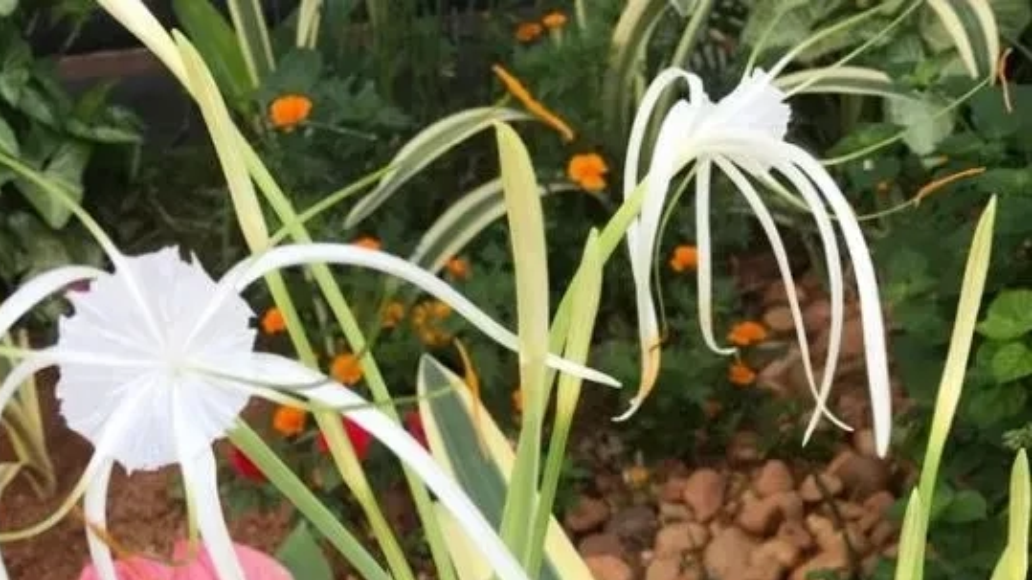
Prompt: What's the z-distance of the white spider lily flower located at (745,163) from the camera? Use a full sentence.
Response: In camera coordinates, the white spider lily flower located at (745,163) has a depth of 83.7 cm.

